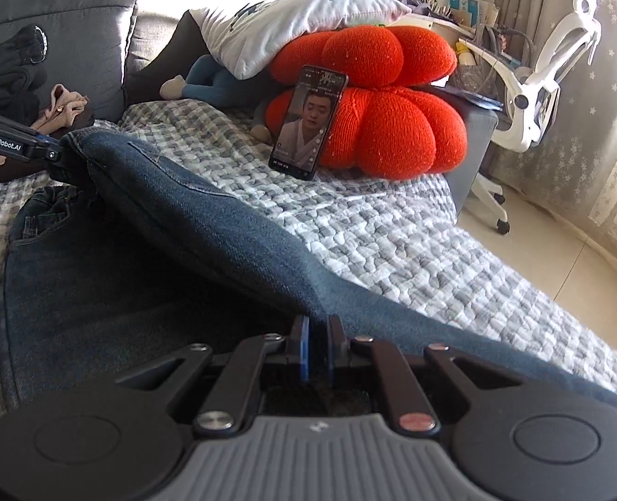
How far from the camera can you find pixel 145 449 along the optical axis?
0.155 feet

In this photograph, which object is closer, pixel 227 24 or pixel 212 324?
pixel 212 324

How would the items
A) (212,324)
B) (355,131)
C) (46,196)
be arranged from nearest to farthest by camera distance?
(212,324) → (46,196) → (355,131)

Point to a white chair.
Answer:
(549, 85)

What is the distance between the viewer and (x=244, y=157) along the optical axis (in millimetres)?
494

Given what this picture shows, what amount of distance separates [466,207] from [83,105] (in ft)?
4.757

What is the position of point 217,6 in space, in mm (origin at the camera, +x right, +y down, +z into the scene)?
(-214, -559, 625)

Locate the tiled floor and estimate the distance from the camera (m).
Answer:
(591, 302), 1.025 m

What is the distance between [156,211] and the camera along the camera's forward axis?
0.603 feet

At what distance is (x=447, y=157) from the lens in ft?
1.620

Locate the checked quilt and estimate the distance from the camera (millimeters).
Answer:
(406, 247), 368 millimeters

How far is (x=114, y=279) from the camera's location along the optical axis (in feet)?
0.769

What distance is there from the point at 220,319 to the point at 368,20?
0.603 metres

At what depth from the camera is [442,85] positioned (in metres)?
0.683

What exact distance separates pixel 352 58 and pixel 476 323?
39.5 cm

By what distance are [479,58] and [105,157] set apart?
4.395 ft

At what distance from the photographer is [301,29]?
1.652 ft

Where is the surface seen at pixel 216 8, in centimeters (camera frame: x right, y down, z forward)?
(-21.6, -55.2, 62.5)

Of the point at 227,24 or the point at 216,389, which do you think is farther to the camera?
the point at 227,24

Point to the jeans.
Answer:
(166,256)

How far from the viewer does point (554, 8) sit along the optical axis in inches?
43.93
